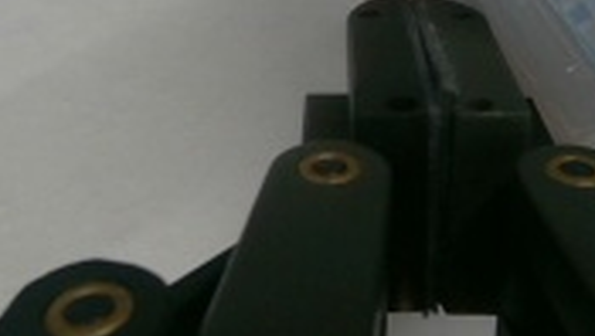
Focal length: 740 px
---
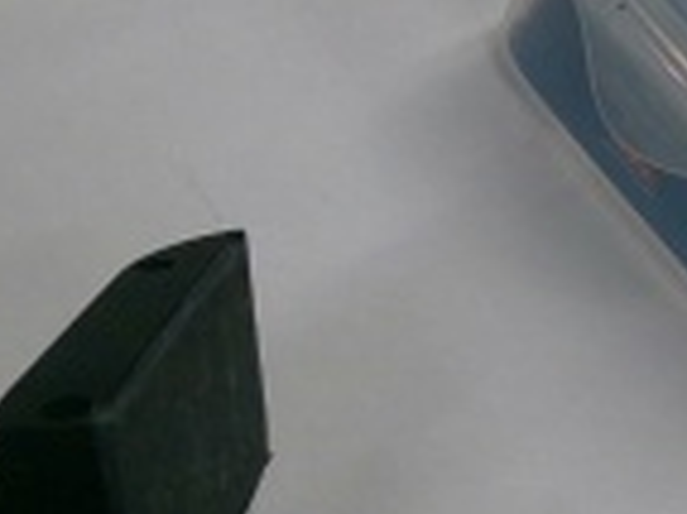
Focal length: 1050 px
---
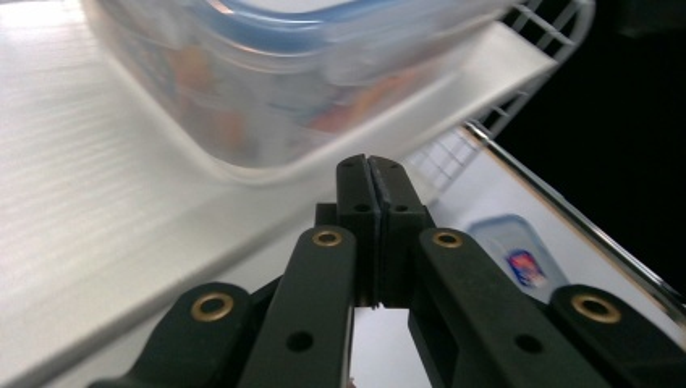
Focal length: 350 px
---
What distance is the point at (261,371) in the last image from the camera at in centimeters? roughly 4.7 centimeters
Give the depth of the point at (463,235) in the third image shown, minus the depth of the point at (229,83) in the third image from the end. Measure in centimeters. -5.7 centimeters
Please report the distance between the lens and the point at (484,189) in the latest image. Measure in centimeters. roughly 46.8 centimeters
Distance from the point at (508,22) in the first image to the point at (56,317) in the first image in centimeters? roughly 7.1 centimeters
